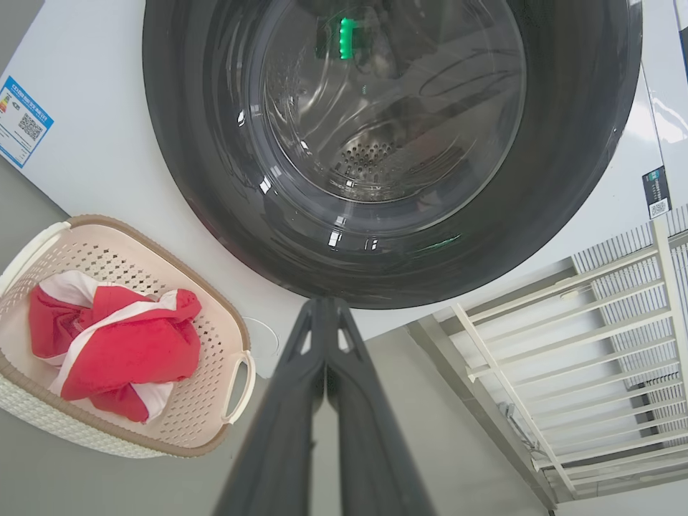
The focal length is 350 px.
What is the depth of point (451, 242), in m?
0.42
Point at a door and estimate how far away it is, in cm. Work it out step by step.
Pixel: (582, 144)
Opposite edges: (162, 154), (613, 154)
Span in pixels = 613 - 162 = 451 px
Actual span ≈ 47.7 cm
Distance = focal length · actual span / span in pixels = 350 · 47.7 / 451 = 37.0 cm
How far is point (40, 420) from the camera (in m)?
0.33
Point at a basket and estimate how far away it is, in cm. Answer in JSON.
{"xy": [1, 387], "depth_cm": 28.5}
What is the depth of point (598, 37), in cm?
28.8
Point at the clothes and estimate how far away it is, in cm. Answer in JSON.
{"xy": [130, 351], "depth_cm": 37.6}
